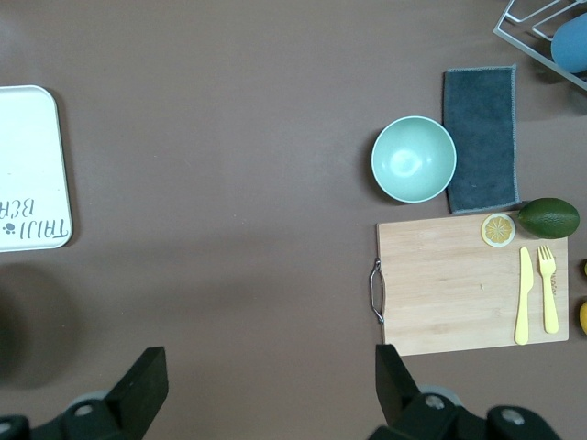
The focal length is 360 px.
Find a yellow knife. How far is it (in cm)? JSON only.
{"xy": [524, 298], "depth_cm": 61.1}
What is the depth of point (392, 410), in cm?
12.2
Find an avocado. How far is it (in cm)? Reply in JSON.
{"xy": [548, 218], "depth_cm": 54.1}
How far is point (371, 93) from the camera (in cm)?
58.8
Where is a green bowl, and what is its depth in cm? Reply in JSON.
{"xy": [415, 159], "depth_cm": 58.5}
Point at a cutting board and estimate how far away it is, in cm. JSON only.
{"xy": [458, 284], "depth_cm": 60.9}
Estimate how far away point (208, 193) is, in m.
0.597
